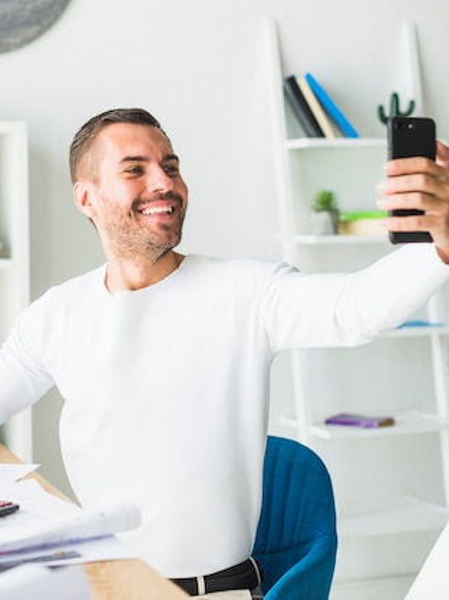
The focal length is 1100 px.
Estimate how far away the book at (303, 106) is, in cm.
355.9
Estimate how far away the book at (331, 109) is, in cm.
356.4
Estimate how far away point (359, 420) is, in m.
3.572
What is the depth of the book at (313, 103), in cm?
354.7
